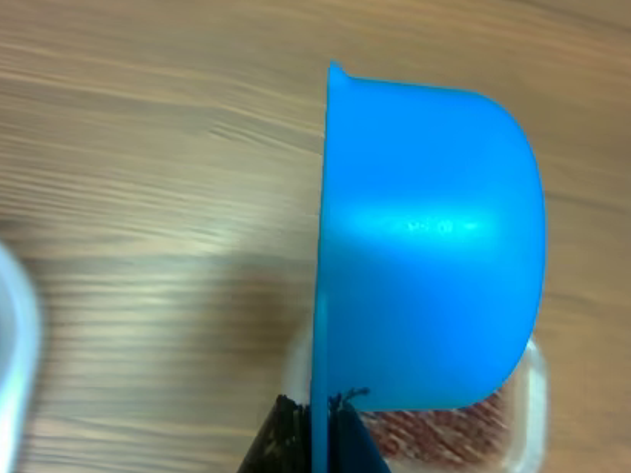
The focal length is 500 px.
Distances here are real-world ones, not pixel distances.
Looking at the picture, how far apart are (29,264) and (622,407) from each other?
1.502ft

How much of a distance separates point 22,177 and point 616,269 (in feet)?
1.511

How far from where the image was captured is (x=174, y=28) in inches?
14.32

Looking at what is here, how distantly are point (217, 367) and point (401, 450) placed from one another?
132mm

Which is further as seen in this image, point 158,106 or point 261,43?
point 261,43

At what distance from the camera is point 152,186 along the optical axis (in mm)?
344

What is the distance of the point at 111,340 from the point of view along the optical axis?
32.5 cm

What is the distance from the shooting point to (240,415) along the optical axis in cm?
33.5

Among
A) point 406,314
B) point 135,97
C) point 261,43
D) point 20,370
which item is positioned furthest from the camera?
point 261,43

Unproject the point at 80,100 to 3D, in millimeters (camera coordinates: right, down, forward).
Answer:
(-160, -93, 342)

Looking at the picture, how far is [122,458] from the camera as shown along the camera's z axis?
31.6 cm

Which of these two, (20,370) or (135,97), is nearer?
(20,370)

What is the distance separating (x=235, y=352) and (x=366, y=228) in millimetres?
263

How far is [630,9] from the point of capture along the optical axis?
0.437 meters

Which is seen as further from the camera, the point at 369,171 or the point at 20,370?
the point at 20,370

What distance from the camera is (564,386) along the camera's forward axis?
389mm

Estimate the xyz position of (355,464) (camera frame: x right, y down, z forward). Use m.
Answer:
(0.005, 0.031, 0.066)

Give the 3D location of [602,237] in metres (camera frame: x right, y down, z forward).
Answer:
(0.245, 0.001, 0.416)

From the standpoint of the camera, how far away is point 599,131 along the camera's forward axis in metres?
0.432

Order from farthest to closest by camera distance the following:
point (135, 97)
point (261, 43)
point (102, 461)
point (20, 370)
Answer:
point (261, 43) → point (135, 97) → point (102, 461) → point (20, 370)

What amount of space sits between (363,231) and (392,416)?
25.0 centimetres

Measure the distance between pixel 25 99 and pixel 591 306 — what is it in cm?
45.3

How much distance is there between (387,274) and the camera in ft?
0.319
